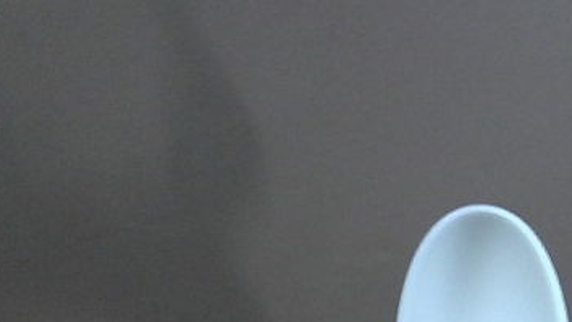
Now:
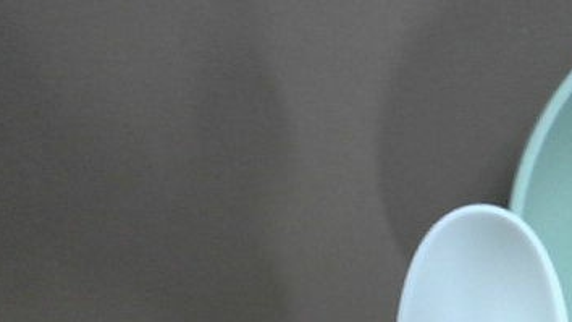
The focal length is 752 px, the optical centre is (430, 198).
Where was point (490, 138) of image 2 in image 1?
out of view
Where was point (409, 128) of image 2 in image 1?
out of view
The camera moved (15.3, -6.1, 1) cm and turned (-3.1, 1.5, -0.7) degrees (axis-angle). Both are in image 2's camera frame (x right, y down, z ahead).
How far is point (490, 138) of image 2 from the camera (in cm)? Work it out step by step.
Same point in image 1: out of view, so can't triangulate
Depth by eye ≈ 24.0 cm
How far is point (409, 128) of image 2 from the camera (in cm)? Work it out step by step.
Same point in image 1: out of view, so can't triangulate
Depth by eye ≈ 23.8 cm
